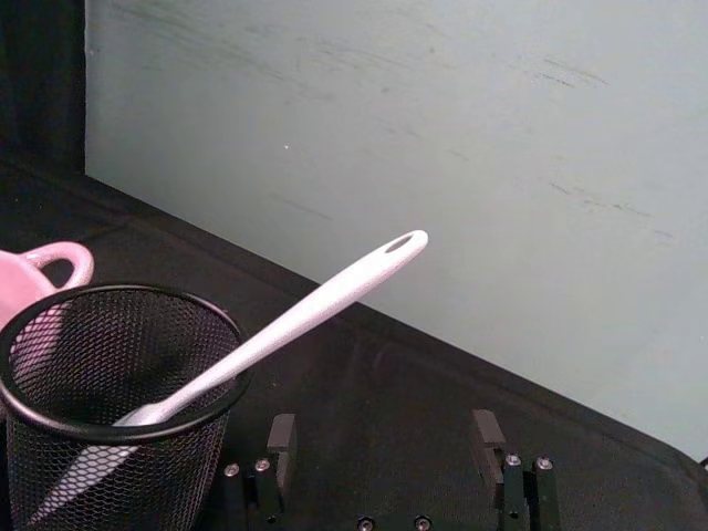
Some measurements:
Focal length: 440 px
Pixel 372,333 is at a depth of 15.8 inches.
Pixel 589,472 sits 13.4 inches from the camera.
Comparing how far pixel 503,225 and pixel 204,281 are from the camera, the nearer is pixel 204,281.
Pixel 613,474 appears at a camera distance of 13.6 inches.
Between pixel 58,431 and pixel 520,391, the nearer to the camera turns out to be pixel 58,431.
